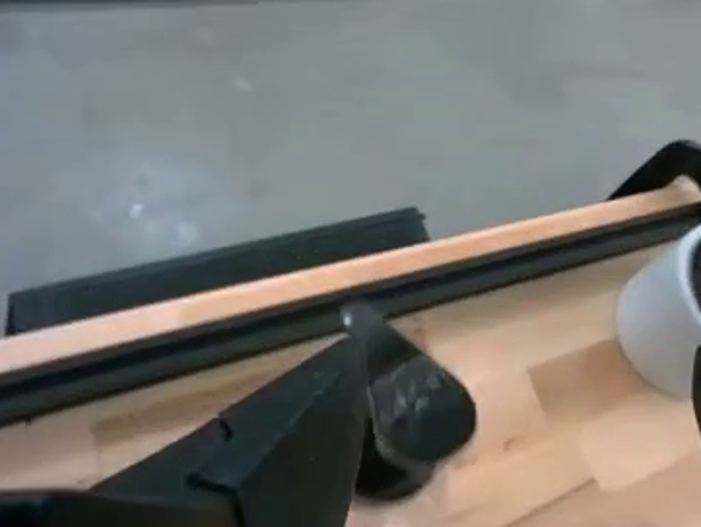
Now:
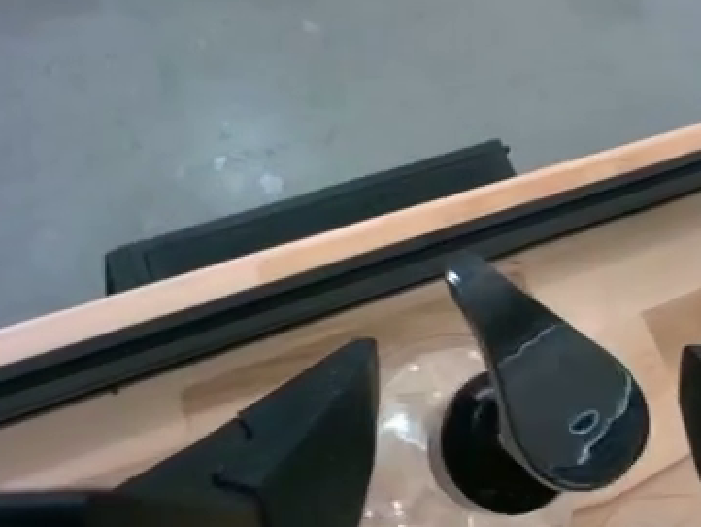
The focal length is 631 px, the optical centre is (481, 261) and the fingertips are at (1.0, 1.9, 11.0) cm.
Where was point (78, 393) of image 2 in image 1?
out of view
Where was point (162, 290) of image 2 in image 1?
[88, 330]
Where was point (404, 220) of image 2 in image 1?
[323, 276]
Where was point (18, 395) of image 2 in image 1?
out of view
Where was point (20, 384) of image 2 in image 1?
out of view
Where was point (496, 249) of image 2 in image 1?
[401, 307]
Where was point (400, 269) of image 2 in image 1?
[315, 319]
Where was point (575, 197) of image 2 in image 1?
[478, 263]
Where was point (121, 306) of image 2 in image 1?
[44, 341]
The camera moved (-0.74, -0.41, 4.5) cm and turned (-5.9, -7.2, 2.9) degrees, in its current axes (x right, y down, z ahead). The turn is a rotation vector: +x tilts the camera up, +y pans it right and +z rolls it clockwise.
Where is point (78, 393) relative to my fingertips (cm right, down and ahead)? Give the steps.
Same point in image 1: out of view, so can't triangulate
Depth by eye ~ 26.0 cm
Right of the camera ~ -16.8 cm
Down from the camera ~ 5.5 cm
From the fingertips = (right, down, depth) - fingertips = (-16.8, 5.5, 26.0) - (1.0, 1.9, 11.0) = (-17.8, 3.6, 15.0) cm
Would the fingertips close on that exact spot? no
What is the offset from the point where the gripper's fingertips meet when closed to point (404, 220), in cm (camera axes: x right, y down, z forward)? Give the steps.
Same point in image 1: (323, 276)
Lens distortion: small
Corrected for the turn = (323, 276) rotated by (5.9, 7.2, -2.9) degrees = (404, 217)
Shift in y = 217 - 220 = -3 px, too small to triangulate
Depth by eye ~ 31.9 cm
Right of the camera = (x - centre x) * depth / focal length = (404 - 481) * 31.9 / 631 = -3.9 cm
Down from the camera = (y - centre y) * depth / focal length = (220 - 261) * 31.9 / 631 = -2.1 cm
From the fingertips = (right, down, depth) - fingertips = (-3.9, -2.1, 31.9) - (1.0, 1.9, 11.0) = (-4.9, -4.0, 20.9) cm
Would the fingertips close on that exact spot? no
